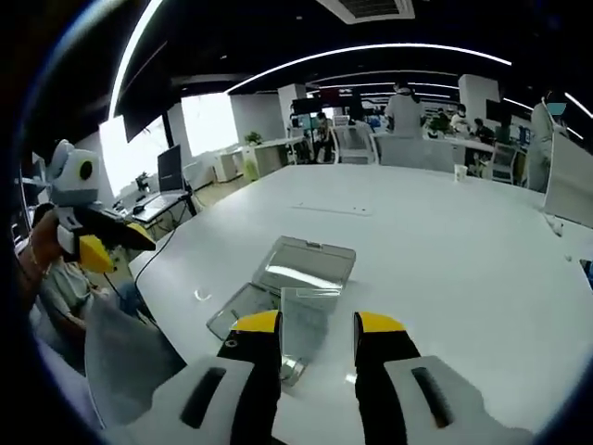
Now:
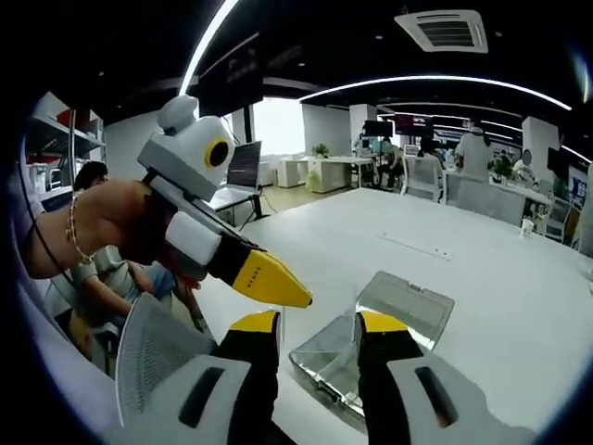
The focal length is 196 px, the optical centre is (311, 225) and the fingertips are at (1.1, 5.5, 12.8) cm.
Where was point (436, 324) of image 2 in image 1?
[341, 276]
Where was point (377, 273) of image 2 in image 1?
[278, 239]
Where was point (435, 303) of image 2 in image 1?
[337, 256]
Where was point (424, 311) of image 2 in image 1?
[328, 266]
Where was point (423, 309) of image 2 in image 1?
[327, 264]
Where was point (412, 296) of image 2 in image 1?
[313, 253]
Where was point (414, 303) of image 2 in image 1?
[317, 260]
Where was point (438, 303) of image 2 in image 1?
[340, 256]
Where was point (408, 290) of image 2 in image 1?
[308, 249]
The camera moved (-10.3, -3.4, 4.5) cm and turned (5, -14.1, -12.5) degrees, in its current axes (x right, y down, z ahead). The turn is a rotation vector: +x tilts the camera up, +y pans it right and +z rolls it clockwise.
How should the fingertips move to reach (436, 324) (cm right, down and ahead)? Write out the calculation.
In image 1: (341, 276)
Lens distortion: too large to triangulate
Estimated depth ~ 23.2 cm
Right of the camera ~ 19.8 cm
Down from the camera ~ 15.6 cm
From the fingertips = (right, down, depth) - fingertips = (19.8, 15.6, 23.2) - (1.1, 5.5, 12.8) = (18.7, 10.1, 10.4) cm
Would closing now pinch that exact spot? no
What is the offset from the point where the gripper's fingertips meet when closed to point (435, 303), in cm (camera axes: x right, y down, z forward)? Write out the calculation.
In image 1: (337, 256)
Lens distortion: too large to triangulate
Estimated depth ~ 26.3 cm
Right of the camera ~ 21.1 cm
Down from the camera ~ 13.1 cm
From the fingertips = (right, down, depth) - fingertips = (21.1, 13.1, 26.3) - (1.1, 5.5, 12.8) = (20.0, 7.6, 13.5) cm
Would closing now pinch that exact spot? no
